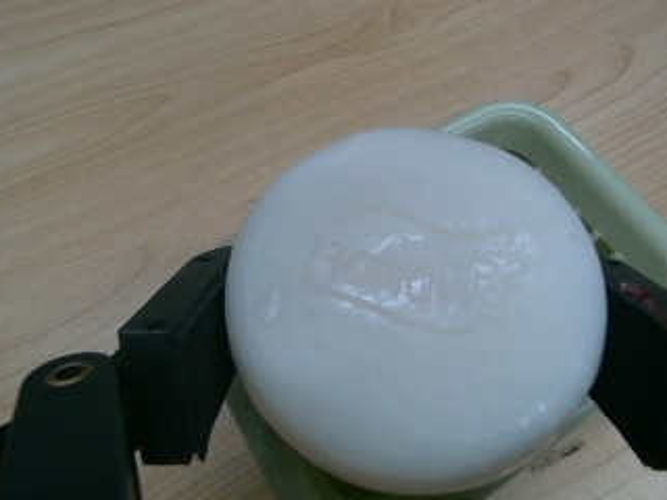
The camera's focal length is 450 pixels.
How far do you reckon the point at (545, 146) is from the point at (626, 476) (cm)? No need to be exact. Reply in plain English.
Around 10 cm.
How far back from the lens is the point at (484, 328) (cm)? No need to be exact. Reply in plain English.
Approximately 7 cm.
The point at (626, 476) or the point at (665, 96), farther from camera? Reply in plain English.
That's the point at (665, 96).
